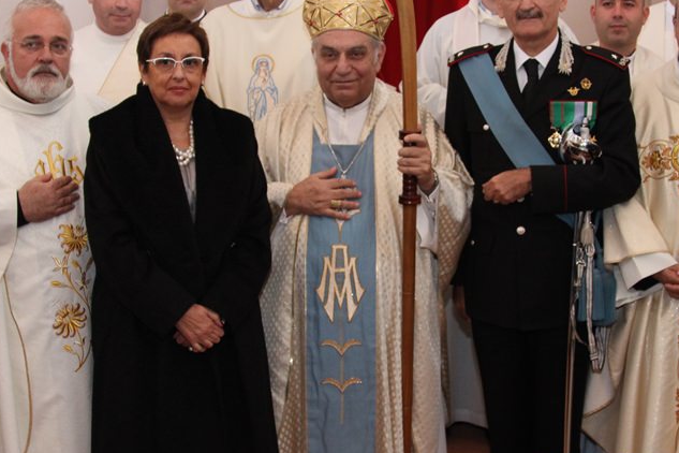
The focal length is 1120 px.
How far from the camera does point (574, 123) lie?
379cm

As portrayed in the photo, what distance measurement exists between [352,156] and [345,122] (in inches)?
5.2

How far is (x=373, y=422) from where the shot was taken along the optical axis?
3883mm

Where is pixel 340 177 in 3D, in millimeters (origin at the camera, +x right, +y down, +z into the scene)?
(4, -171, 3945)

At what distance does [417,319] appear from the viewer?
3968mm

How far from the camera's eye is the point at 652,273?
3766 millimetres

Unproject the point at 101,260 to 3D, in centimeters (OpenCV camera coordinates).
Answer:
(-74, 10, 349)

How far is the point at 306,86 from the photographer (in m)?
4.81

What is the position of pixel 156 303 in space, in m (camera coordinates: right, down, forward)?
(-0.56, 0.23, 3.42)

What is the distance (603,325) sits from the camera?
3.87m

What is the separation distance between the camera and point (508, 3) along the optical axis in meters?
3.84

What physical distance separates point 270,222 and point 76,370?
820mm

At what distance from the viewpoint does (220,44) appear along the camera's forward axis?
5001 millimetres

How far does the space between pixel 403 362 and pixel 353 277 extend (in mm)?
341

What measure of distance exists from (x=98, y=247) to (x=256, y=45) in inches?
68.3

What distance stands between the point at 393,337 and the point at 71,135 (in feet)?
4.28

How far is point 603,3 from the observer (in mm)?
4603

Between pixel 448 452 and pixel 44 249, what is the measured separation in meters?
2.20
